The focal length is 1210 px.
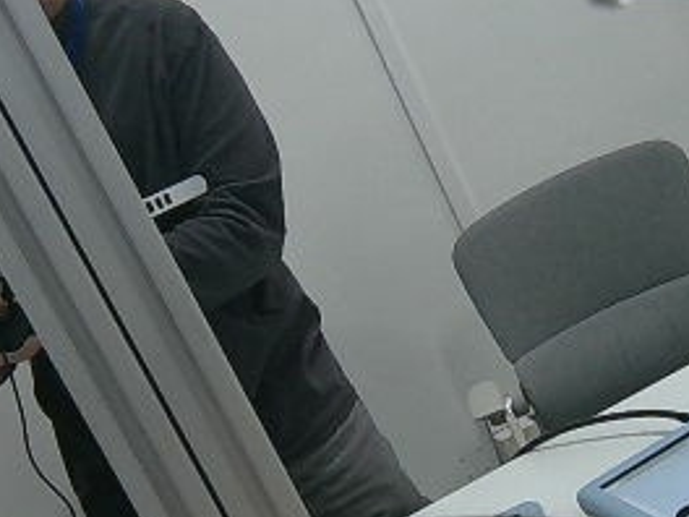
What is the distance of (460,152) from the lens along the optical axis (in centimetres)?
251.6

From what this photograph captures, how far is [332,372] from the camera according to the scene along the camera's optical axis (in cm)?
155.6

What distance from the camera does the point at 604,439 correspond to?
119.7 cm

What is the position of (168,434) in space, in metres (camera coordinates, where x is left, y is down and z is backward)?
(0.073, 0.073, -0.502)

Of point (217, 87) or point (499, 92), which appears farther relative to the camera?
point (499, 92)

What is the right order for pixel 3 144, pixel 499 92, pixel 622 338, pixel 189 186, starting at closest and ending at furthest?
1. pixel 3 144
2. pixel 189 186
3. pixel 622 338
4. pixel 499 92

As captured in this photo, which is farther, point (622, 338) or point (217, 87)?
point (622, 338)

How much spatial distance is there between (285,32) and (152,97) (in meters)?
1.065

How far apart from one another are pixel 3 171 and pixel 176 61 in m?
0.964

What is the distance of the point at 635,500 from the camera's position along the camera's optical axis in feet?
3.168

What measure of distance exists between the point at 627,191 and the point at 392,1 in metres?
0.678

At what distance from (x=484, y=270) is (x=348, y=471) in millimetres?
681

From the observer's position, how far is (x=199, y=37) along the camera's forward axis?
1.461 meters

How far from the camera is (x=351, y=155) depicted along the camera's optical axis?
8.123ft

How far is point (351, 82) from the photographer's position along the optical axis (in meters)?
2.467

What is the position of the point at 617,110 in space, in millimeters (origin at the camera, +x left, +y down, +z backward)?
(-575, -310, -2574)

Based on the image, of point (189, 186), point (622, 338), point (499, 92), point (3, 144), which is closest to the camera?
point (3, 144)

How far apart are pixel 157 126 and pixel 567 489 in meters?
0.631

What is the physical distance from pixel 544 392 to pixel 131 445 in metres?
1.618

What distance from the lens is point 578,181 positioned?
6.829ft

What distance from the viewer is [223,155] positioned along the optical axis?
4.666ft

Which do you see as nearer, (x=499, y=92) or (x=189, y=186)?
(x=189, y=186)

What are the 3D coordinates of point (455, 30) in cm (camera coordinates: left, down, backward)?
(-22.5, -45.9, -250.0)
